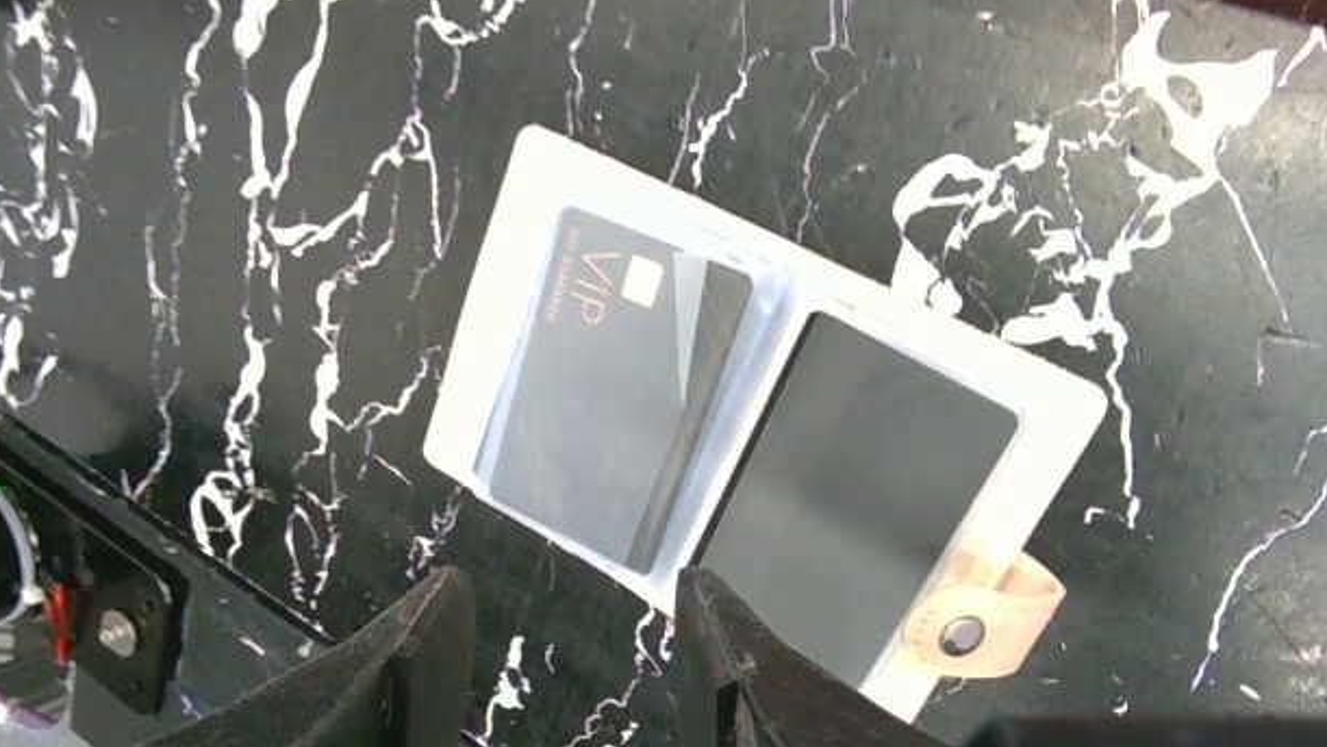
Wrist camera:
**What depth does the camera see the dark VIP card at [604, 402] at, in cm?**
25.7 centimeters.

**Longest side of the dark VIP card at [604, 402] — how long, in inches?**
Approximately 3.4 inches.

